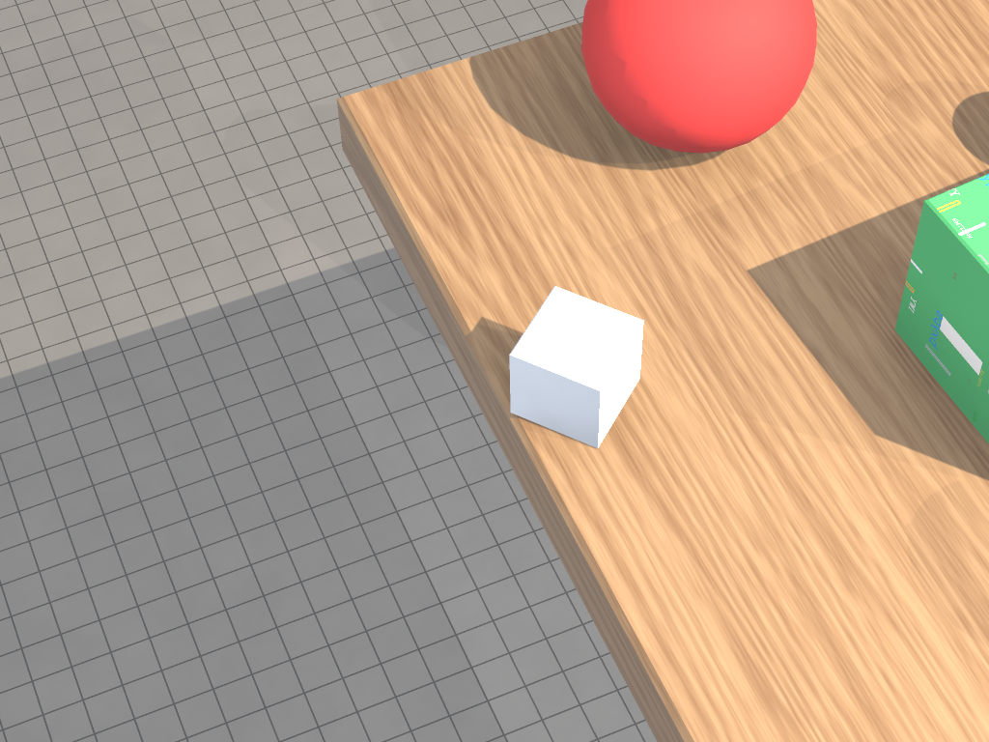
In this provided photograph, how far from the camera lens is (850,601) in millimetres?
579

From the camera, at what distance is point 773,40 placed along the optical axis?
0.639 metres

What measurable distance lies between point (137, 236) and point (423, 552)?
0.449m

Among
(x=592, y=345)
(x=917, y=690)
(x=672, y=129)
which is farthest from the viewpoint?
(x=672, y=129)

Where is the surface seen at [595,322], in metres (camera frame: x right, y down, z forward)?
(0.031, -0.015, 0.605)

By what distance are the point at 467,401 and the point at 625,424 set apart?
1.130 metres

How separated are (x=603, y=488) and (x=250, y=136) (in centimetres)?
139.7

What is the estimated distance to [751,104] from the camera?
647mm

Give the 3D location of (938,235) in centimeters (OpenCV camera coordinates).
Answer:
(13.2, -4.0, 59.0)

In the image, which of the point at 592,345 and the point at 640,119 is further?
the point at 640,119

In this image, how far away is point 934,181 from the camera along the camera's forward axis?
26.73 inches

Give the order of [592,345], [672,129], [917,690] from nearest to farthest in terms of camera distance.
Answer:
[917,690] → [592,345] → [672,129]

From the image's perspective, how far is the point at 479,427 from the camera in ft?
5.675

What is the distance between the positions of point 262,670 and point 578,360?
104.2cm

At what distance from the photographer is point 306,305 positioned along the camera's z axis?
181.7cm

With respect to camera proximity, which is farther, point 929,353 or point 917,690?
point 929,353

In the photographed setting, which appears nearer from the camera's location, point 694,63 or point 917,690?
point 917,690

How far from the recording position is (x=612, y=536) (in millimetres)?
594

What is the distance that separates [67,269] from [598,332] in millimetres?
1321

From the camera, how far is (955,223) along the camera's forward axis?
583mm

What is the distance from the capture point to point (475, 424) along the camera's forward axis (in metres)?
1.732

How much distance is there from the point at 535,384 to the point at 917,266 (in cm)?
12.3

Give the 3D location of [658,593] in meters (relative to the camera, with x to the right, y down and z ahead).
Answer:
(0.048, 0.065, 0.582)
